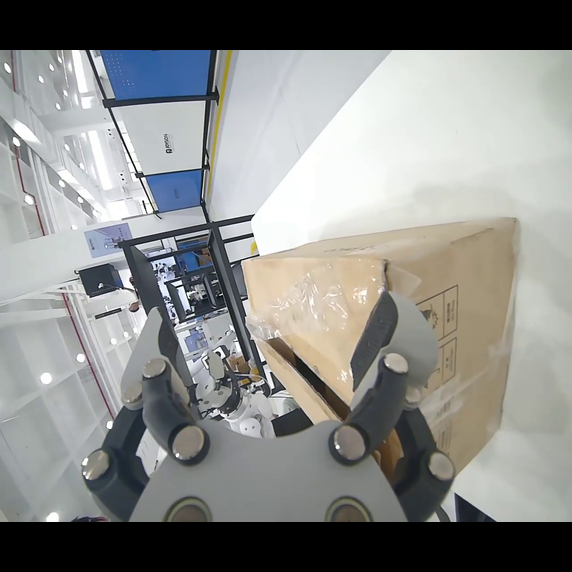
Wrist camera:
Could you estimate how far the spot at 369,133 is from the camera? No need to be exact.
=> Maybe 267 mm.
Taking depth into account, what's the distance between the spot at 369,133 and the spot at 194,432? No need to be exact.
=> I get 350 mm.
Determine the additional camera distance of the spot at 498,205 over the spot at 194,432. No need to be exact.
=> 115 mm.
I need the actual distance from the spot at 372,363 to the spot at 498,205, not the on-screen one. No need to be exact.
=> That's roughly 218 mm.
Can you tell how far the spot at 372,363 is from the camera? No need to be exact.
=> Around 81 mm.
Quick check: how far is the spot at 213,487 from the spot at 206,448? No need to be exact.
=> Straight line: 10 mm.
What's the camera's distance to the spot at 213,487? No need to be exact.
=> The spot at 213,487 sits about 61 mm away.
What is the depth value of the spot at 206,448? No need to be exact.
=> 65 mm, roughly.
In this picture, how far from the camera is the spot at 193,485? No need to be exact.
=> The spot at 193,485 sits about 61 mm away.
